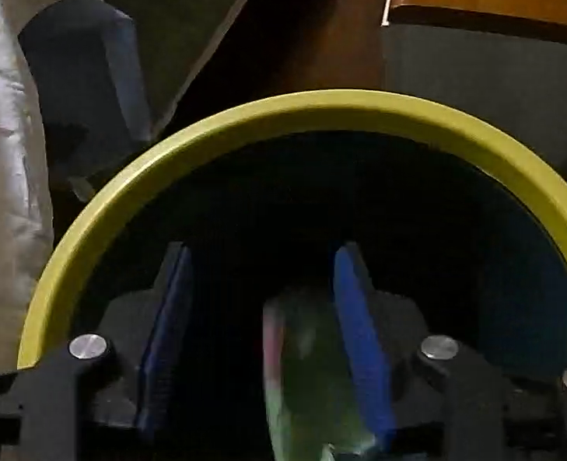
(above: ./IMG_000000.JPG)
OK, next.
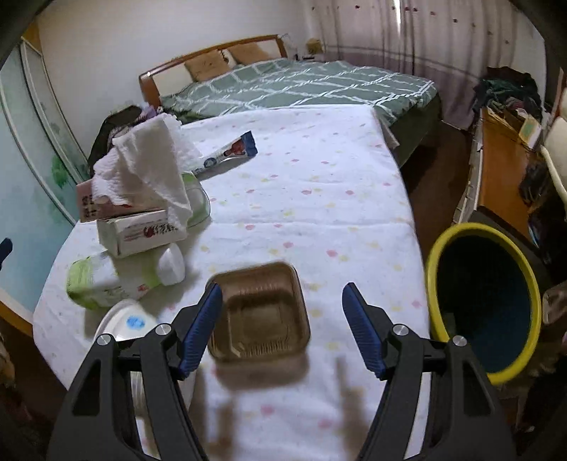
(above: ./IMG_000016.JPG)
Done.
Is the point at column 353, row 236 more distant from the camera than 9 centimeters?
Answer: yes
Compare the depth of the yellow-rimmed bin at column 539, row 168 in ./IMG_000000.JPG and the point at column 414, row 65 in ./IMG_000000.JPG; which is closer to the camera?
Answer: the yellow-rimmed bin at column 539, row 168 in ./IMG_000000.JPG
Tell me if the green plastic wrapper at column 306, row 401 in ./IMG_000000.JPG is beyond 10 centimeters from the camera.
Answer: yes
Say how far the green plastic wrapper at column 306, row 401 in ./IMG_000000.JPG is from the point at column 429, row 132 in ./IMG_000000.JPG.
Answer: about 13.0 centimeters
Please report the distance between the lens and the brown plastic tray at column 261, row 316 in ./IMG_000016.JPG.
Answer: about 15.9 centimeters
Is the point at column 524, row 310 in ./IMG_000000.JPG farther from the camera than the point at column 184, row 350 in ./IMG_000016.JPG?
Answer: yes
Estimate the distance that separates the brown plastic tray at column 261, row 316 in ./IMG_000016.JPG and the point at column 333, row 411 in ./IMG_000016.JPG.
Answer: about 9.3 centimeters
